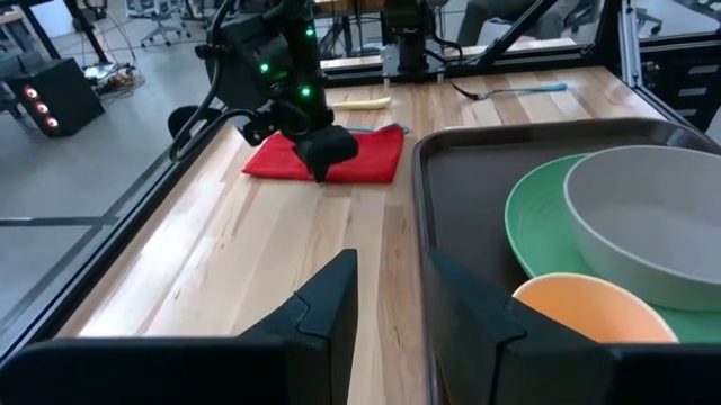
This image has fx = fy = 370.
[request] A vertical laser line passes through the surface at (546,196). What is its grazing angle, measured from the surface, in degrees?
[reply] 55°.
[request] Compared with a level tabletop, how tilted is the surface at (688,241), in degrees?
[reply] 16°.
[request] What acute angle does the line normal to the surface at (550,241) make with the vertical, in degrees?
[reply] 16°.
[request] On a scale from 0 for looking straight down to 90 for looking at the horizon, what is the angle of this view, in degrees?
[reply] 51°.
